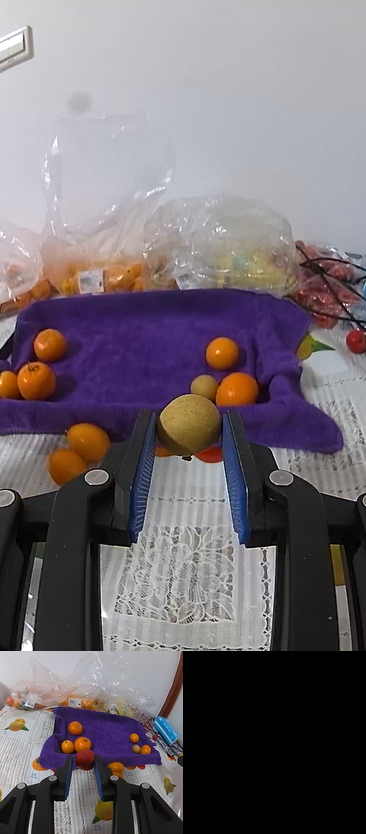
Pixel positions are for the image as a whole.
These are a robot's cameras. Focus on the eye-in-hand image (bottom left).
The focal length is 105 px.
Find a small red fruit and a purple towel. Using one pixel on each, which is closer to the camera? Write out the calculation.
Small red fruit: at (85, 759), depth: about 11.0 cm
Purple towel: at (106, 725), depth: about 39.3 cm
Compare the depths: 11.0 < 39.3
Answer: small red fruit
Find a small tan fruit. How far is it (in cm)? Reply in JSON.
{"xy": [135, 748], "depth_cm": 30.4}
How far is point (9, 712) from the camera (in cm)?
33.0
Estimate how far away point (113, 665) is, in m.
0.32
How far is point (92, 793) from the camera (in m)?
0.20
